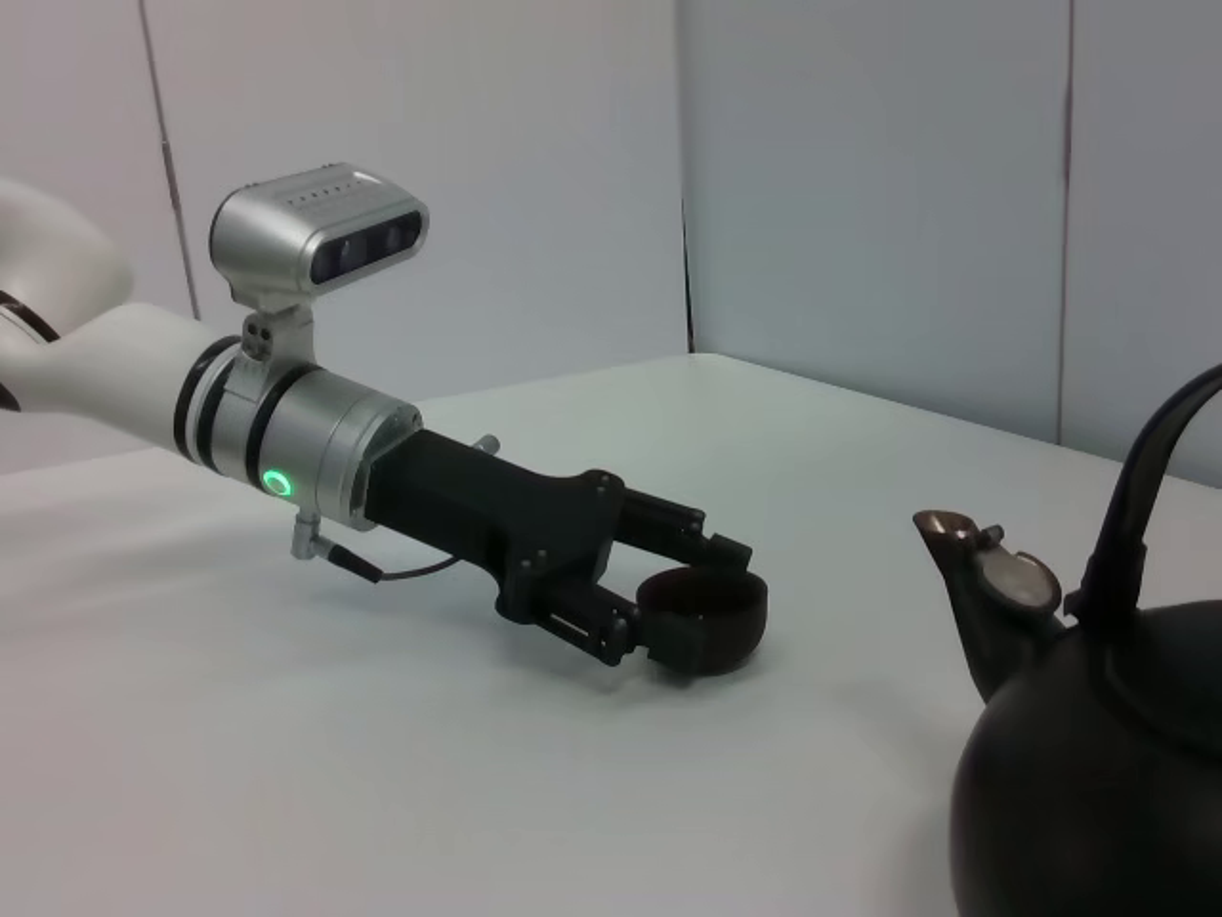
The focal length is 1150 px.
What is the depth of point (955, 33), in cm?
70.4
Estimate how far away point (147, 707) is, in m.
0.440
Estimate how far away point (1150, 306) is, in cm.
62.9
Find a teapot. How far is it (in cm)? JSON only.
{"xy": [1108, 784], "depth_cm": 21.5}
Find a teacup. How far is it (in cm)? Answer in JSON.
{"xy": [701, 618], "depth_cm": 42.9}
